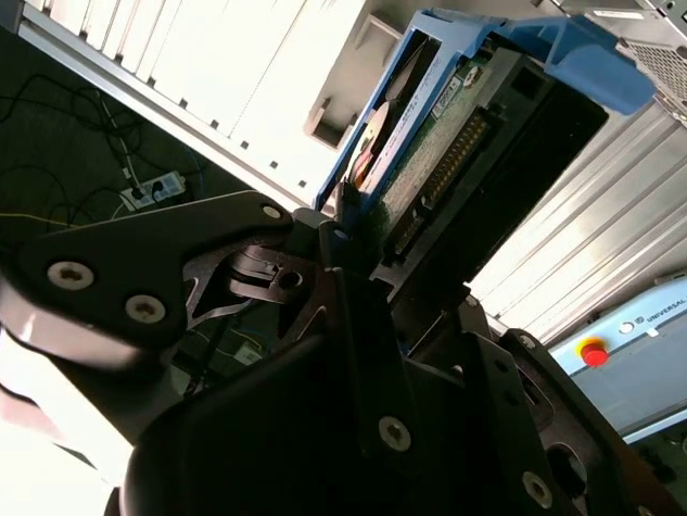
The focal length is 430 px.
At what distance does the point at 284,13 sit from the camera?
1.388ft

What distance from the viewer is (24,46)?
1.26m

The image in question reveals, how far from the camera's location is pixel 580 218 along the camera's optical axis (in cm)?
50.5

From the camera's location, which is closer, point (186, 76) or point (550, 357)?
point (550, 357)

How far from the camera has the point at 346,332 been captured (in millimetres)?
84

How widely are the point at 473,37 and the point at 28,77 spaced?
5.358ft

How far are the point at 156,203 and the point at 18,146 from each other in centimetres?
48.7

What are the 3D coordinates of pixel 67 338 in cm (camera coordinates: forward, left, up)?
(6.6, 4.3, -1.2)

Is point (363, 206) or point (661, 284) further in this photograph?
point (661, 284)

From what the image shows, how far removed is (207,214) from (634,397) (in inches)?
27.61

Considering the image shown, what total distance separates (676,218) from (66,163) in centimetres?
164.8

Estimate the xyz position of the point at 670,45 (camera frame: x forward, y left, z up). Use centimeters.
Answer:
(28.2, -21.6, 14.1)

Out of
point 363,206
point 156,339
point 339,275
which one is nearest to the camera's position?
point 156,339

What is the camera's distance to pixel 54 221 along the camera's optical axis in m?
1.54

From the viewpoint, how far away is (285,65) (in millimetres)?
449

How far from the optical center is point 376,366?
0.262 ft

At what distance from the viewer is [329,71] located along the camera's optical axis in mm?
444

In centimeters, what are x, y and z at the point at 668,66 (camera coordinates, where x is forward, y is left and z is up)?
(32.0, -24.4, 14.4)

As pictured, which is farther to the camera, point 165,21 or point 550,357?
point 165,21

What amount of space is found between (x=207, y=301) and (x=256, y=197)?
31 mm

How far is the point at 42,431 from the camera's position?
82mm

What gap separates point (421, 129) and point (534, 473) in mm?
103

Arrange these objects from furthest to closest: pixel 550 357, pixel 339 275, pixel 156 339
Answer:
pixel 550 357, pixel 339 275, pixel 156 339
